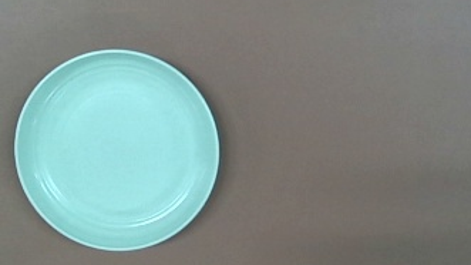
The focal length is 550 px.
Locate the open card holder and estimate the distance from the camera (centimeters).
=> I can't tell, because I don't see any open card holder.
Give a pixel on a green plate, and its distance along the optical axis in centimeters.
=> (118, 151), 55.6 cm
